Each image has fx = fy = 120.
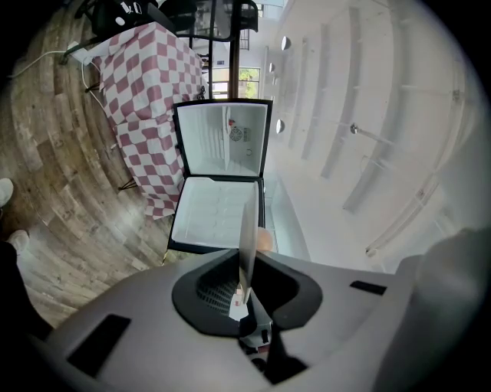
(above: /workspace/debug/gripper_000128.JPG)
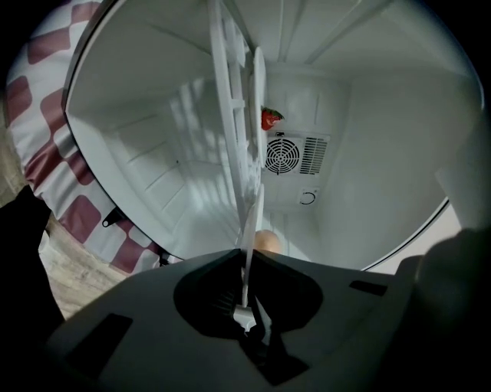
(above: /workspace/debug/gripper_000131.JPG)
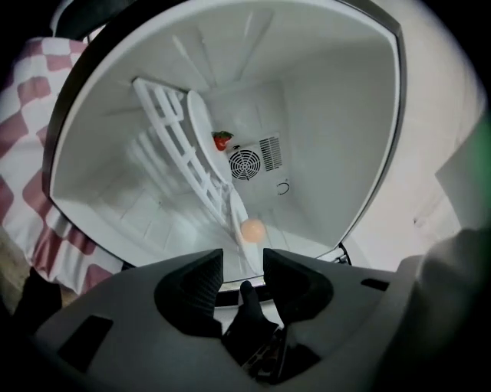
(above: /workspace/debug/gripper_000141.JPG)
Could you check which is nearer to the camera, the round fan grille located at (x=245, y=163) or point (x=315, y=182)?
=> Point (x=315, y=182)
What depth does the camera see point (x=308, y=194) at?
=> About 0.3 m
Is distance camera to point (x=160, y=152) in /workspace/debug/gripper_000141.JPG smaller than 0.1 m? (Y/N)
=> N
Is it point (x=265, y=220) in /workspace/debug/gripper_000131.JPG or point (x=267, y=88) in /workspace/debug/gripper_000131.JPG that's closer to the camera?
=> Point (x=267, y=88) in /workspace/debug/gripper_000131.JPG
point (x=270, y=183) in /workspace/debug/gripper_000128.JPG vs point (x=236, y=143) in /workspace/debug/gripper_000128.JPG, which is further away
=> Point (x=270, y=183) in /workspace/debug/gripper_000128.JPG
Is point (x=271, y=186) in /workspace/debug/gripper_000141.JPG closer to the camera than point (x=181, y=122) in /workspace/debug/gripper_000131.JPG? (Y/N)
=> N
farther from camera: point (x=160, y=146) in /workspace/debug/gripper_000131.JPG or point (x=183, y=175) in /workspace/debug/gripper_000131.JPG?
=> Point (x=183, y=175) in /workspace/debug/gripper_000131.JPG
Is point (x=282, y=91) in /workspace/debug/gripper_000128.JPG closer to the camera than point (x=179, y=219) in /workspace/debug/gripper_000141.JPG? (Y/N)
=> N
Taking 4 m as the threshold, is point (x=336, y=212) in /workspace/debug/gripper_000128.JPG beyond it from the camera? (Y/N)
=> N
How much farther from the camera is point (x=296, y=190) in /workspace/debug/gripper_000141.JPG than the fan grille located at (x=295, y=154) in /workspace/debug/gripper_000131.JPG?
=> 0.1 m
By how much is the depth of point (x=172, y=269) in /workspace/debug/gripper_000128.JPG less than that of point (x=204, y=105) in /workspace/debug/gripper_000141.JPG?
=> 0.1 m
